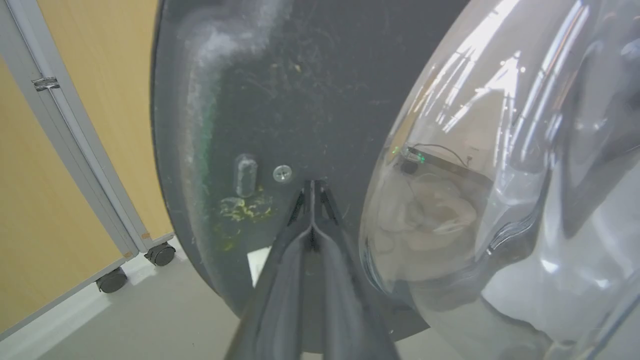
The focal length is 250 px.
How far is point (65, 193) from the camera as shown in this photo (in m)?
0.512

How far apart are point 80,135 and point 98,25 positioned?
0.222 m

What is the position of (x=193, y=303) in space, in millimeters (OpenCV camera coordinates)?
(-301, 319, 588)

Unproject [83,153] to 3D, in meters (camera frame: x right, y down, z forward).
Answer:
(-0.502, -0.045, 0.505)

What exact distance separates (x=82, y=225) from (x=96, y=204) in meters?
0.057

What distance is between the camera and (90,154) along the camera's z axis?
51.4cm

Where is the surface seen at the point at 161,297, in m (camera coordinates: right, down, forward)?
(-0.394, 0.314, 0.607)

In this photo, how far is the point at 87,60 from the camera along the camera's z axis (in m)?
0.437

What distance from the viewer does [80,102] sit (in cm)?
46.2

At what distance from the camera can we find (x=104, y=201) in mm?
573

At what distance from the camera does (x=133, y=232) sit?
0.640m

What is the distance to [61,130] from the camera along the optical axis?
0.465 metres

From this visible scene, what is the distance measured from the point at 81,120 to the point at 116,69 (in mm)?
128

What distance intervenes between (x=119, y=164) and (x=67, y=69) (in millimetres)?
216

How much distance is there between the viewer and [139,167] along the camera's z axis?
0.576 m

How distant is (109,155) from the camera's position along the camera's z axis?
0.536m

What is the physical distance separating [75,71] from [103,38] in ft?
0.266
